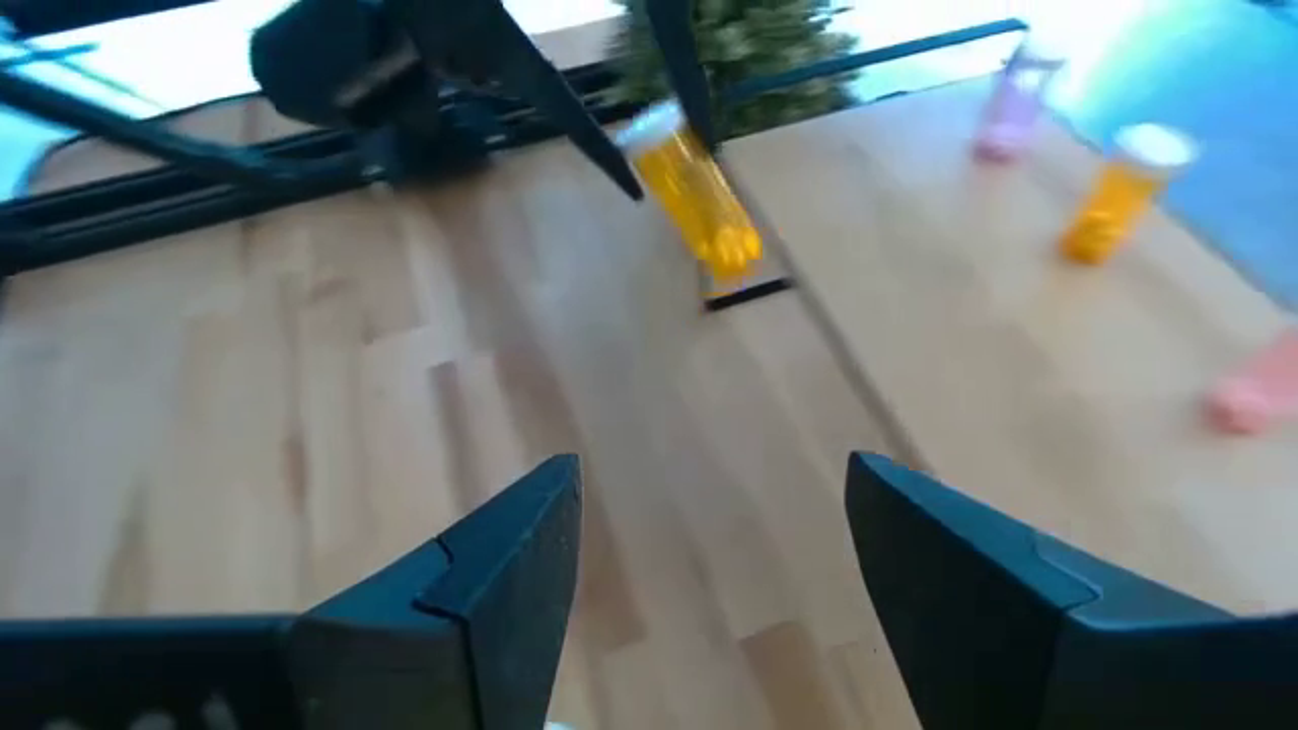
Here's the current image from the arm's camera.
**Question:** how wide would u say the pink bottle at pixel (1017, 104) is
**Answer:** 2.8 cm.

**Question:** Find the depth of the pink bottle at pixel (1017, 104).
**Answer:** 34.4 cm.

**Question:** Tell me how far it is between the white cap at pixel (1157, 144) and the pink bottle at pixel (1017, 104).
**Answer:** 9.2 cm.

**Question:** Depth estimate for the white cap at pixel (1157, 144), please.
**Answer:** 26.7 cm.

